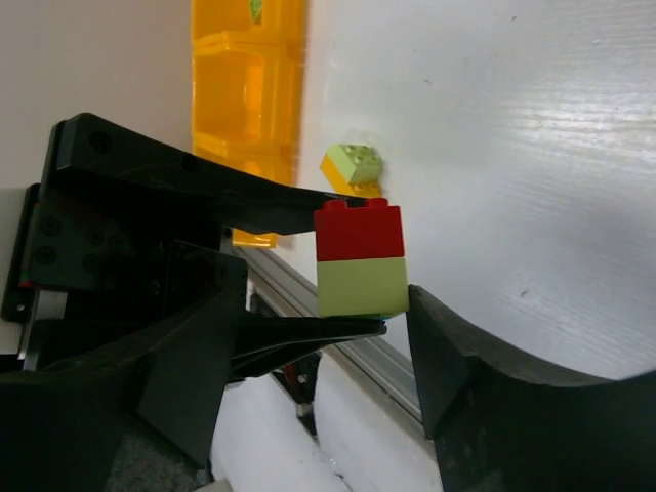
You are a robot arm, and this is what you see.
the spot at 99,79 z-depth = 60.2 centimetres
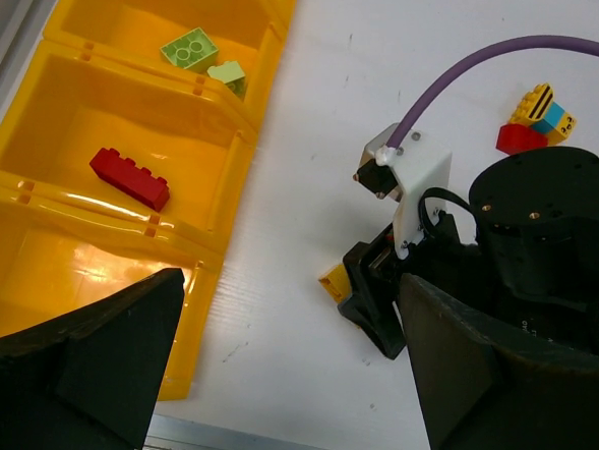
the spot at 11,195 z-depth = 28.2 centimetres
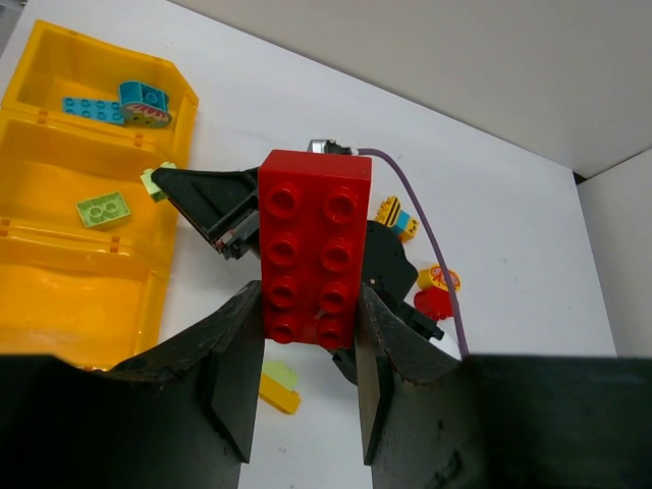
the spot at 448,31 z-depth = 64.3 centimetres
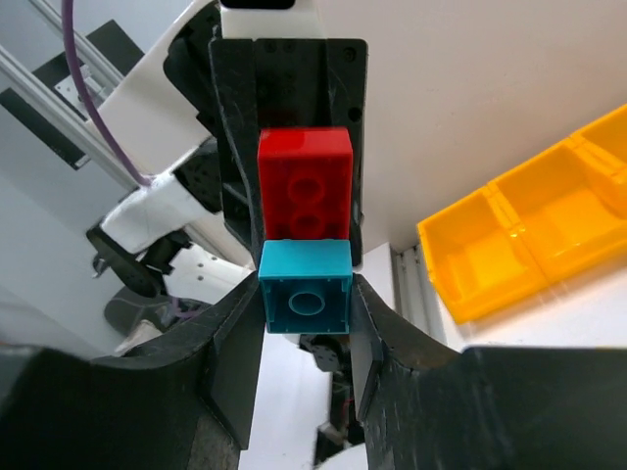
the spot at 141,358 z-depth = 6.7 centimetres
